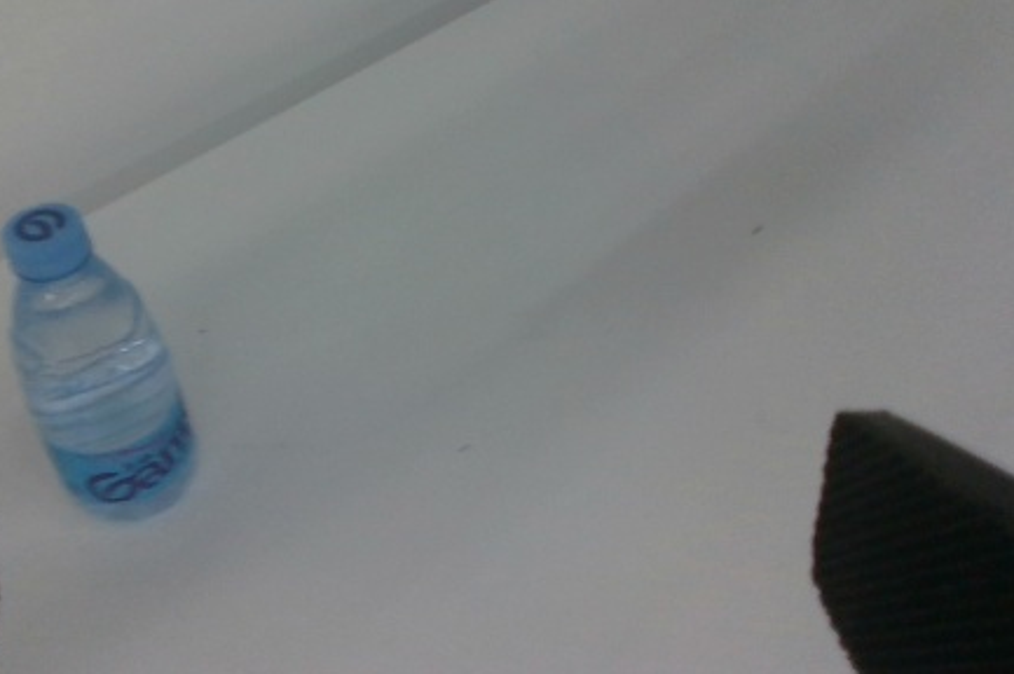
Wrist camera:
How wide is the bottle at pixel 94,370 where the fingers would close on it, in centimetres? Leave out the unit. 5.9
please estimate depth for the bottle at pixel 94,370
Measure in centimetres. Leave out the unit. 43.3
